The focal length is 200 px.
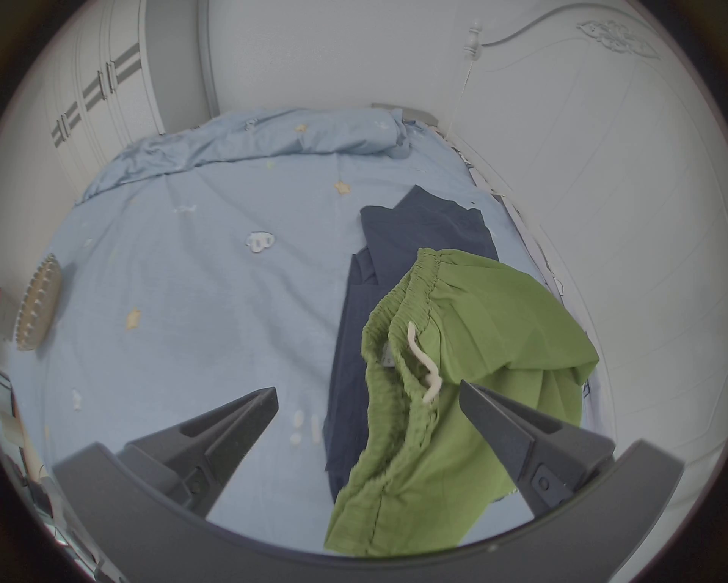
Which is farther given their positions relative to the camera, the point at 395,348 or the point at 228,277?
the point at 228,277

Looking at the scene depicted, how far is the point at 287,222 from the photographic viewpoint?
294 mm

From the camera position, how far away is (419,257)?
233 millimetres

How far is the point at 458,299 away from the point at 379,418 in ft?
0.42

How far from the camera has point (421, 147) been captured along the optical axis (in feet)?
1.80

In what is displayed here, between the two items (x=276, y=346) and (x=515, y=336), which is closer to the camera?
(x=515, y=336)

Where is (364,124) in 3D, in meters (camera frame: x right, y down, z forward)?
(0.005, -0.469, 0.448)

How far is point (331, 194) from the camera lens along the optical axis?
0.35 m

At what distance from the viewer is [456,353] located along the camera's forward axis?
0.15 m

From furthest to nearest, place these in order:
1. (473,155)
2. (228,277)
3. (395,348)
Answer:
1. (473,155)
2. (228,277)
3. (395,348)

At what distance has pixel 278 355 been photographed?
0.19 meters

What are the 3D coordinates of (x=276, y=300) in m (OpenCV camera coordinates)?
(-0.104, 0.011, 0.224)

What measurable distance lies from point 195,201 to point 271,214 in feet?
0.66

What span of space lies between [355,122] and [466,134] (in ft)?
1.51

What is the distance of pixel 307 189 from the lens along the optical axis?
0.35 meters

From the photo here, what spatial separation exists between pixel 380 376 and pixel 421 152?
65.2 cm

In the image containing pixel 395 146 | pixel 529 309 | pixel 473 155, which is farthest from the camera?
pixel 473 155

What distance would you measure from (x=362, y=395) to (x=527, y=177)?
1.920 feet

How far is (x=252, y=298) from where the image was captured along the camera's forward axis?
0.725 ft

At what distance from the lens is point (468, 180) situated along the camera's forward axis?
1.520 ft

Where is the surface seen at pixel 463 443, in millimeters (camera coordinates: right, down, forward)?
(85, 127, 128)

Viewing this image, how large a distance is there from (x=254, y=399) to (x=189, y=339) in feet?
0.64

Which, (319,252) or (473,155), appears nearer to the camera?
(319,252)
